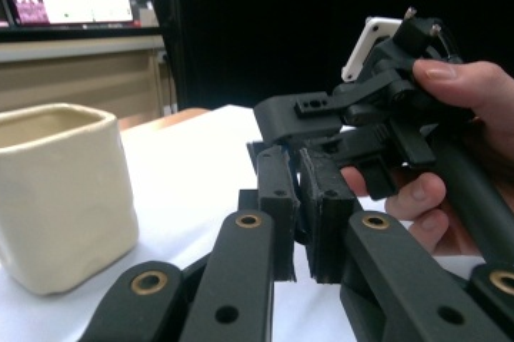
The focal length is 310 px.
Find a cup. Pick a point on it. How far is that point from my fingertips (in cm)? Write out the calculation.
Where the fingertips would meet: at (289, 176), depth ≈ 11.2 cm
Cup: at (46, 183), depth ≈ 17.3 cm
Forward = object depth - fingertip depth = 17.3 - 11.2 = 6.1 cm
Right of the fingertips ≈ -13.1 cm
Down from the fingertips ≈ 0.5 cm
Straight-line distance = √(forward² + right² + down²) = √(6.1² + (-13.1)² + 0.5²) = 14.5 cm
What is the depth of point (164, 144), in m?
0.454
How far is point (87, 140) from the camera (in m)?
0.189
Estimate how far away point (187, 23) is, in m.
1.360
